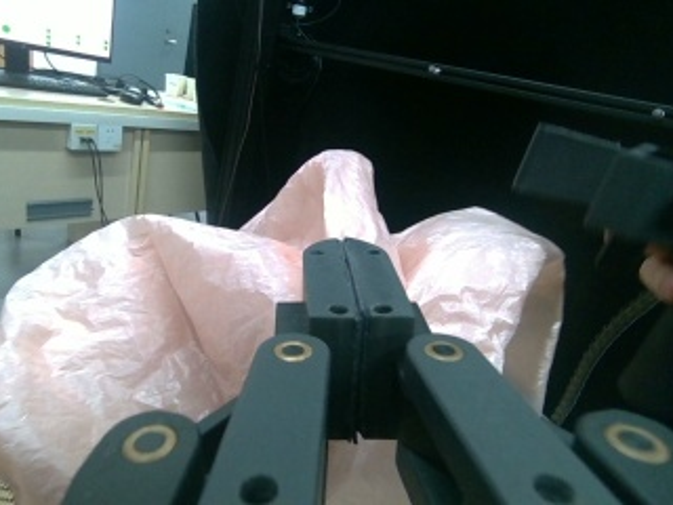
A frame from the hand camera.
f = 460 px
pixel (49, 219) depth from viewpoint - 143.0cm
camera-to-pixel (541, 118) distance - 103.7cm
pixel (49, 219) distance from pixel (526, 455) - 169.1cm
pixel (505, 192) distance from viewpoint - 112.3cm
